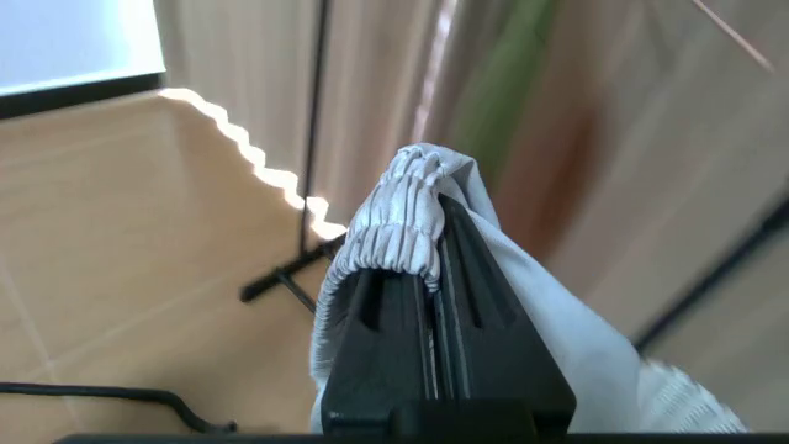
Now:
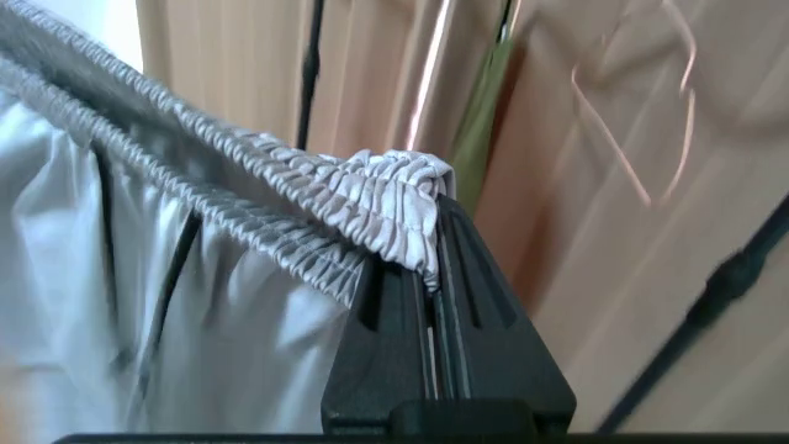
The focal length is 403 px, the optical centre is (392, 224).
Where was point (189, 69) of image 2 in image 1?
out of view
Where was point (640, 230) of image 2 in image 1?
[704, 129]
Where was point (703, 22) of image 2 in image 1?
out of view
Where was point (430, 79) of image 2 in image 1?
out of view
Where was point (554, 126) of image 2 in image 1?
[614, 8]
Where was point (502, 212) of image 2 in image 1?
[544, 116]
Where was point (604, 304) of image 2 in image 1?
[651, 213]
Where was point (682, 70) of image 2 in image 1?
out of view
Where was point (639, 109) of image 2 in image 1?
out of view
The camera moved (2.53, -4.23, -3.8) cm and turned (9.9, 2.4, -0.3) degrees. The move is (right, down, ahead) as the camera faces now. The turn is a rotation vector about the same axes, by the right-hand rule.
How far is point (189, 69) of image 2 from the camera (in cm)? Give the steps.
Match in image 1: out of view, so can't triangulate
Estimated depth ≈ 117.1 cm
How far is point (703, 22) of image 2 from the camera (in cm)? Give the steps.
Match in image 1: out of view, so can't triangulate
Estimated depth ≈ 52.1 cm
